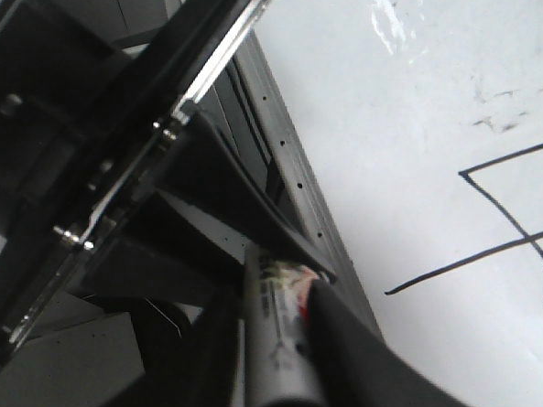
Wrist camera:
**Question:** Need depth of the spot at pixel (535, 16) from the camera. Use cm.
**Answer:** 20.1cm

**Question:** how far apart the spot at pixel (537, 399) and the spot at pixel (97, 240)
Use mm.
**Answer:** 198mm

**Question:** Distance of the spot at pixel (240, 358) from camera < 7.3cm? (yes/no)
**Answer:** no

